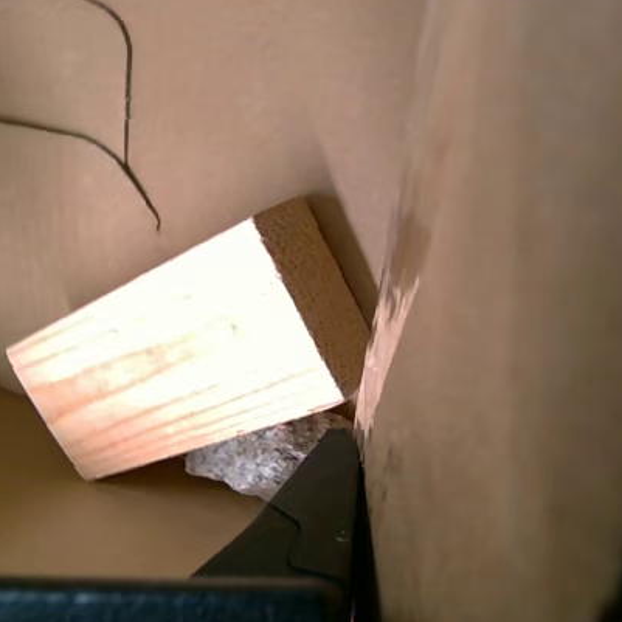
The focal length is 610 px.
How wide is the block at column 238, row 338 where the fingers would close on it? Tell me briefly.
For the block at column 238, row 338, the width is 2.3 in.

